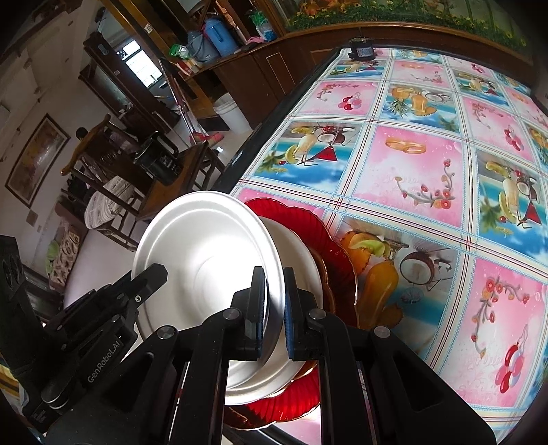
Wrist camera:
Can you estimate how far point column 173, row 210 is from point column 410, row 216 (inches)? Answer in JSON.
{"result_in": 8.2}

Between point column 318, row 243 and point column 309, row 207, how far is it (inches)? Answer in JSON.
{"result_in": 3.3}

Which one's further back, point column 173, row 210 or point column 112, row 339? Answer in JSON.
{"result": "point column 173, row 210"}

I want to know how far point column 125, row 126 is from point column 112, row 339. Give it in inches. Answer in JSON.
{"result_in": 179.7}

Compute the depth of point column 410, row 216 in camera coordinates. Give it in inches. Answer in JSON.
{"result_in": 6.7}

